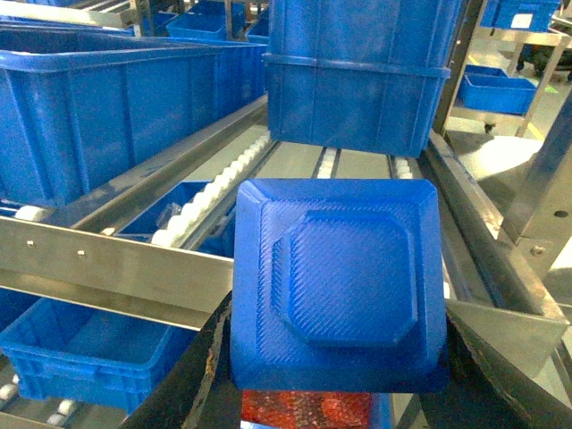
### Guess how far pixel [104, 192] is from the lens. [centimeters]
43.5

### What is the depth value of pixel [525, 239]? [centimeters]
39.4

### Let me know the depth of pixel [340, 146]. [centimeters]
75.8

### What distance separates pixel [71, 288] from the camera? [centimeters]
39.3

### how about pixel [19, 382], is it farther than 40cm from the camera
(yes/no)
yes

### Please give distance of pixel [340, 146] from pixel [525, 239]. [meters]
0.435

